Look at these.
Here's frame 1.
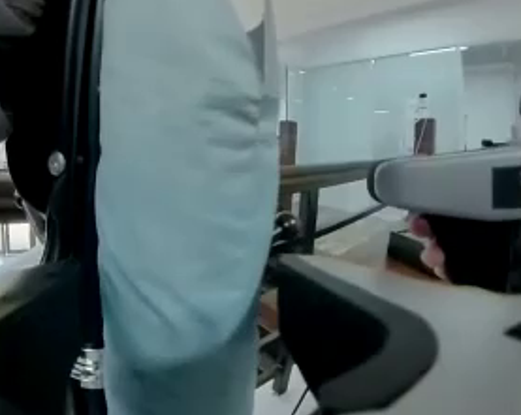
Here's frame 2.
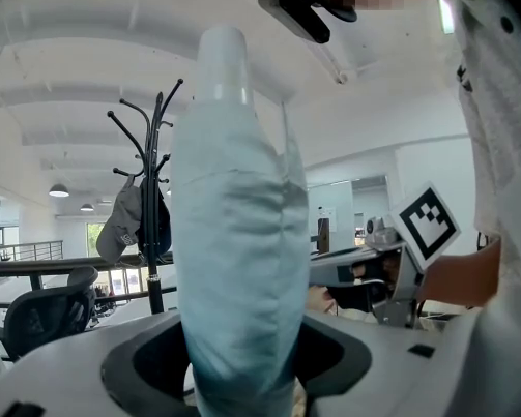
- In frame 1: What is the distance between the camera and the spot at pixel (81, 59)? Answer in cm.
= 9.6
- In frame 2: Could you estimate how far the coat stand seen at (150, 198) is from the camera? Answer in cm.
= 47.6
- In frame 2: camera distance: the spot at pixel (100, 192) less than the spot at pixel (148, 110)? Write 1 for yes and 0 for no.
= 0
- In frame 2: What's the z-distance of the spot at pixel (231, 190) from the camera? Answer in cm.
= 6.6
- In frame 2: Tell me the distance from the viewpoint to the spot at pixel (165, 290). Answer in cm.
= 76.6
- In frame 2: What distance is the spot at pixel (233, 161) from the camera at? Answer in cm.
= 6.8
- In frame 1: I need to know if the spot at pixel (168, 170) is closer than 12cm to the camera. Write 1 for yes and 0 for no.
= 1
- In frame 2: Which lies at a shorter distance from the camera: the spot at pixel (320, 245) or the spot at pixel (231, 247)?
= spot at pixel (231, 247)
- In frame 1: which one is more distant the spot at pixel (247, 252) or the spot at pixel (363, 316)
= spot at pixel (247, 252)
